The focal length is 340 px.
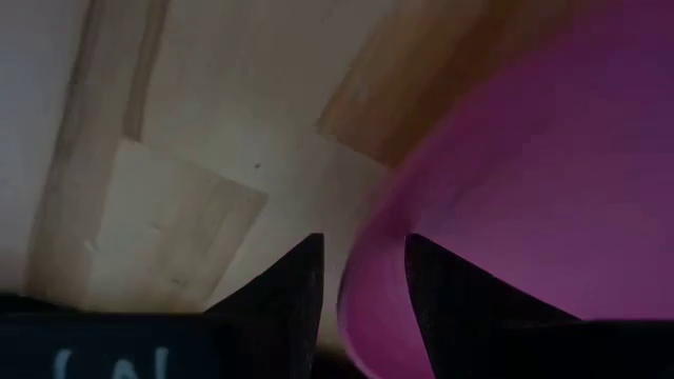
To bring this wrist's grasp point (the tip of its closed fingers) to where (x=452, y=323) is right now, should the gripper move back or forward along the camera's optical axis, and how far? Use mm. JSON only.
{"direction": "back", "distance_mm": 35}

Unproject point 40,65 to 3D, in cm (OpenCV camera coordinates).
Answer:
(-7.1, -3.0, 8.0)

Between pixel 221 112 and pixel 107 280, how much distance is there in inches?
3.63

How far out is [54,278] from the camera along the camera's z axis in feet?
0.427

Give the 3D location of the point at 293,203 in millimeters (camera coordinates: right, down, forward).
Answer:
(-15, 4, 112)

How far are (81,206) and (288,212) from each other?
66mm

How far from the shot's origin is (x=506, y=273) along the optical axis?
0.424 ft

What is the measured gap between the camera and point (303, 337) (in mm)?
72

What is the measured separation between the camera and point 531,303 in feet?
0.207

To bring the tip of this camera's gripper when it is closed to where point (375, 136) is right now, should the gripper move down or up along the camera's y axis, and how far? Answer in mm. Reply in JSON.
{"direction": "up", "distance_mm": 35}

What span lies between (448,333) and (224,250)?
0.270 feet

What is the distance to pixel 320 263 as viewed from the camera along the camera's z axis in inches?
3.50

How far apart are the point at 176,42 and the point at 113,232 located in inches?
2.88

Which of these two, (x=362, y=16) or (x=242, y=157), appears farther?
(x=242, y=157)

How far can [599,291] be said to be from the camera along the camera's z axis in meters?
0.137

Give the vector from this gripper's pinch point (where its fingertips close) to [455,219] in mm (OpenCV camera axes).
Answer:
(27, -10, 0)

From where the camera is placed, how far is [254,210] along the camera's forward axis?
4.43 inches

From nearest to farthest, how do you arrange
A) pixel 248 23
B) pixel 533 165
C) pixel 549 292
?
1. pixel 248 23
2. pixel 533 165
3. pixel 549 292

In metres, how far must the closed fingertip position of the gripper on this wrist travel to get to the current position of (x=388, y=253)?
0.010

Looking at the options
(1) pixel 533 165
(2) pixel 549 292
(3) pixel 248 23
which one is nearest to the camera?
(3) pixel 248 23

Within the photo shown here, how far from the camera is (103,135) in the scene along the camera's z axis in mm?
93

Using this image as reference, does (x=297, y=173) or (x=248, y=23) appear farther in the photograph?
(x=297, y=173)

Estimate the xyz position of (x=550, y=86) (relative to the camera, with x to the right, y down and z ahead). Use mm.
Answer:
(53, -27, 85)

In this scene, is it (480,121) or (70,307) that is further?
(70,307)

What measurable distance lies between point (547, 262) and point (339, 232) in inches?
3.07

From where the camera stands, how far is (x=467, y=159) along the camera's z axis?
9.7 cm
